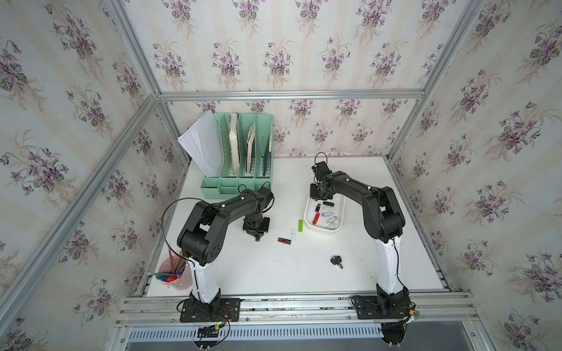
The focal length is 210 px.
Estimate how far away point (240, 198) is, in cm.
64.7
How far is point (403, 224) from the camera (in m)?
0.595
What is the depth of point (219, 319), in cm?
72.4
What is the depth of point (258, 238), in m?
0.906
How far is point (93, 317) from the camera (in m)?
0.646
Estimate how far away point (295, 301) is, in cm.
77.7
